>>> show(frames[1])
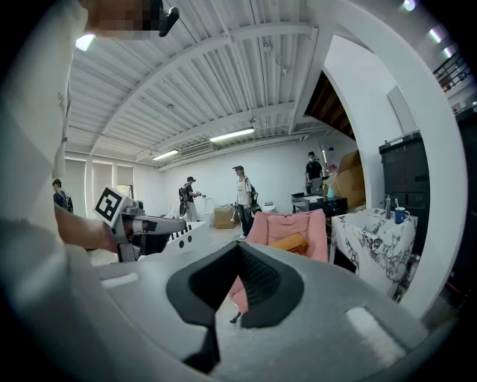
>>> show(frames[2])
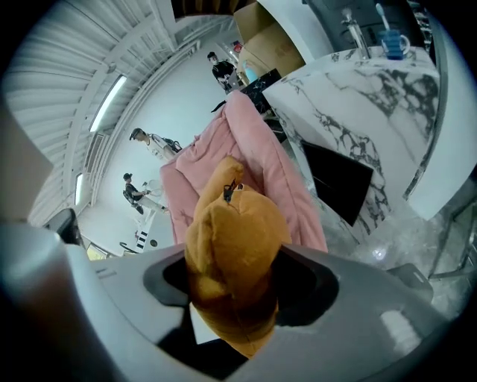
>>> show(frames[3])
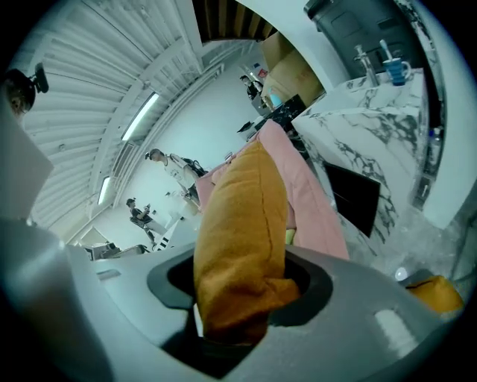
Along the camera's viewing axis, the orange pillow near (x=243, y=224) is 7 centimetres out.
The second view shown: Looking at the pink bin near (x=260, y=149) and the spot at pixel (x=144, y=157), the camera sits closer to the pink bin near (x=260, y=149).
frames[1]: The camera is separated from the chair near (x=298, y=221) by 88 centimetres.
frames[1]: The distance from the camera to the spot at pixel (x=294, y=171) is 352 centimetres.
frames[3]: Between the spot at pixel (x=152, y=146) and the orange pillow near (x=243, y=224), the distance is 407 centimetres.
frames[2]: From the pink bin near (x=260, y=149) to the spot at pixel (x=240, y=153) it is 16 centimetres.
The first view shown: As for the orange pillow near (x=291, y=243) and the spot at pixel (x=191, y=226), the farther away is the spot at pixel (x=191, y=226).
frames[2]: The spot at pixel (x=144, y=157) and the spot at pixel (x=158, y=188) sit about 101 centimetres from each other.
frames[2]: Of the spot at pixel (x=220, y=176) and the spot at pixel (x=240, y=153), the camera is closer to the spot at pixel (x=220, y=176).
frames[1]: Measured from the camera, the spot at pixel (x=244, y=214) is 237 centimetres away.
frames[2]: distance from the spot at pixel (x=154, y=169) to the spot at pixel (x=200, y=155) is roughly 332 centimetres
